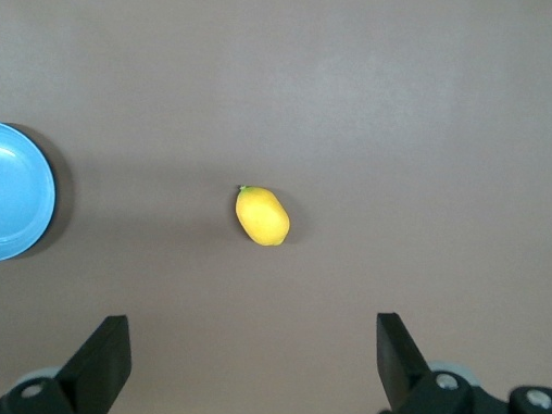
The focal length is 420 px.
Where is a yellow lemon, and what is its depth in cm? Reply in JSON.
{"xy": [263, 218], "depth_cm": 54.4}
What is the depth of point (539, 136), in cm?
59.5
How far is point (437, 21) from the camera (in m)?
0.579
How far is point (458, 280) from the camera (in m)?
0.613
